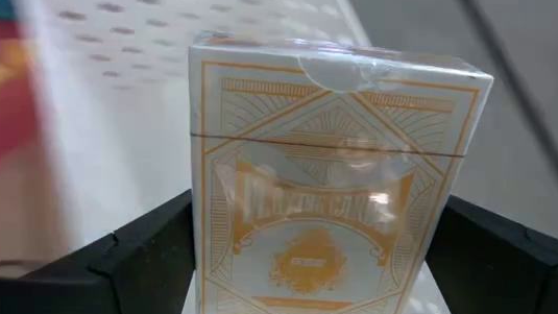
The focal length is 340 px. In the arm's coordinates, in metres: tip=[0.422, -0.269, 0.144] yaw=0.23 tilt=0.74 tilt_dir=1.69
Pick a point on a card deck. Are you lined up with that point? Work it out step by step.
Card deck: pixel (332, 180)
Going straight down, the gripper lands at: (315, 206)
Error right in the image ~ 0.000 m
Error up in the image ~ 0.002 m
Image right, in the arm's axes = (cos(yaw), sin(yaw)) = (cos(0.23), sin(0.23)) = (0.974, 0.228)
Image up, in the arm's axes = (-sin(yaw), cos(yaw)) = (-0.228, 0.974)
Move = error right * image right + error up * image up = 0.000 * (0.974, 0.228) + 0.002 * (-0.228, 0.974) = (0.000, 0.002) m
Target = tip + move = (0.422, -0.269) + (0.000, 0.002) = (0.422, -0.267) m
Length of the move = sqrt(0.000**2 + 0.002**2) = 0.002 m
Lined up (within 0.02 m)? 0.002 < 0.02, so yes
